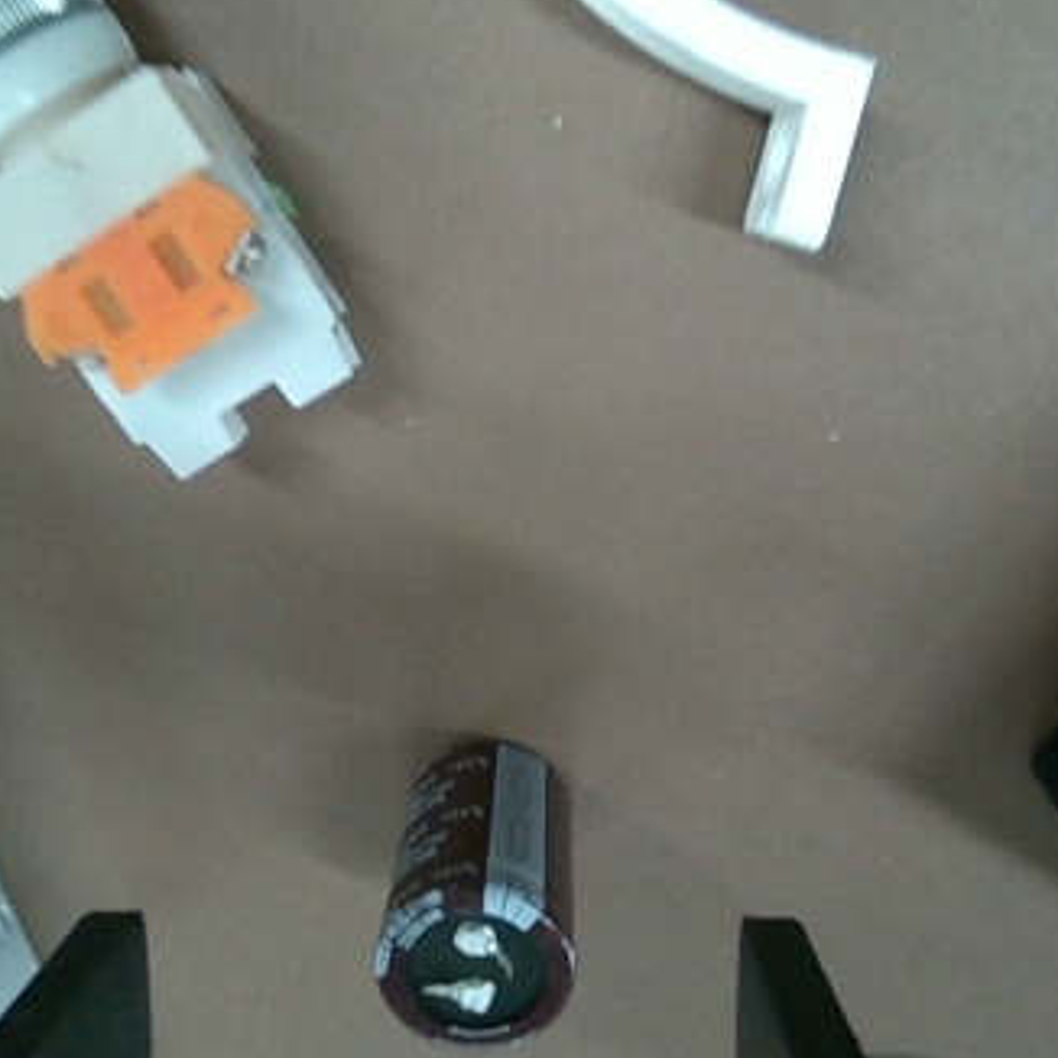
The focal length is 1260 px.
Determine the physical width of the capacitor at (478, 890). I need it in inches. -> Around 1.1 inches.
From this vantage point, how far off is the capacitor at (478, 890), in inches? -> Around 7.1 inches.
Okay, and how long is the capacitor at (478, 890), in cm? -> Around 5.0 centimeters.
